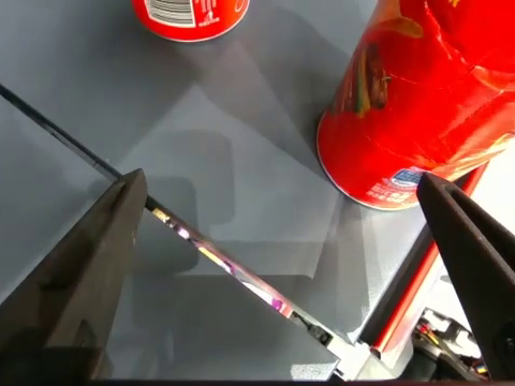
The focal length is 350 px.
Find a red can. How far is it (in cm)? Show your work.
Pixel: (186, 20)
Edges: (142, 20), (239, 20)
Apparent span = 239 - 142 = 97 px
True span: about 5.0 cm
Distance = focal length * true span / apparent span = 350 * 5.0 / 97 = 18.0 cm
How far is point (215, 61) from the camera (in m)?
0.184
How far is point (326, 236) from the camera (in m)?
0.158
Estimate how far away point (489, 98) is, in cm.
8.4
